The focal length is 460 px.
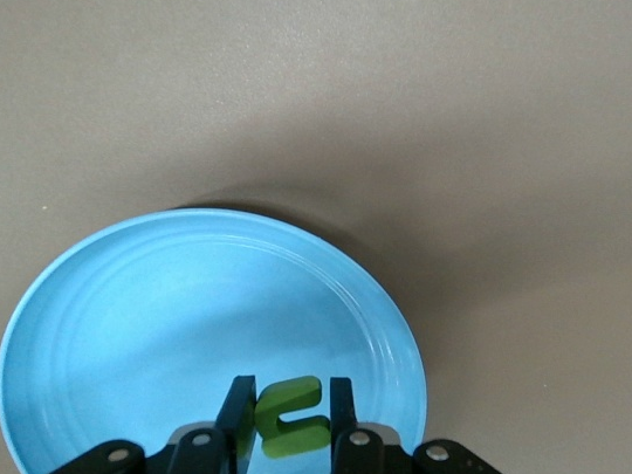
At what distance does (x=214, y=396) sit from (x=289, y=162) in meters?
0.12

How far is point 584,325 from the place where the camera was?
22.8 cm

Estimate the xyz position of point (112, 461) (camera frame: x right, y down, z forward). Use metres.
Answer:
(-0.047, 0.052, 0.106)

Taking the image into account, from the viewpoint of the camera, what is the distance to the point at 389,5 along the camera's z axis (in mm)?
187

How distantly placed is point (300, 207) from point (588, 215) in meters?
0.14

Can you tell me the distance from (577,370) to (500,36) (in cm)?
17.1

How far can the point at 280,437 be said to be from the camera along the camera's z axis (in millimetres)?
150

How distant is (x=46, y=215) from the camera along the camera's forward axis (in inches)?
8.22

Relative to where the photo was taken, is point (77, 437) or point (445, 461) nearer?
point (445, 461)

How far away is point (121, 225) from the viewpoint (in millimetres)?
184

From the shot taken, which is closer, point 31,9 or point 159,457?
point 159,457

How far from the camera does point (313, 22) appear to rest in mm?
188

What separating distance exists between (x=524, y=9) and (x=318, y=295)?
6.01 inches

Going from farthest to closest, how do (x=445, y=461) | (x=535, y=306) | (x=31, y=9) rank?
1. (x=535, y=306)
2. (x=31, y=9)
3. (x=445, y=461)

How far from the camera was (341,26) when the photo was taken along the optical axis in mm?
189

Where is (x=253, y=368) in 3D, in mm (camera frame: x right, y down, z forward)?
(-31, 65, 225)

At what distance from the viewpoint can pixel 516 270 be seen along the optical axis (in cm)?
21.9

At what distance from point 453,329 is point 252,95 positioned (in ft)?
0.49

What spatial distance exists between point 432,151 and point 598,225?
0.293 feet

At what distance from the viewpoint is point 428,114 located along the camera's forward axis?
19.9cm

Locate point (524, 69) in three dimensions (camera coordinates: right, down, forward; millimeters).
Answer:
(91, -73, 194)

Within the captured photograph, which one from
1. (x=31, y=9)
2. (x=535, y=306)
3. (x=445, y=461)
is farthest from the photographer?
(x=535, y=306)

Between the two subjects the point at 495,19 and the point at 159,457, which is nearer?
the point at 159,457
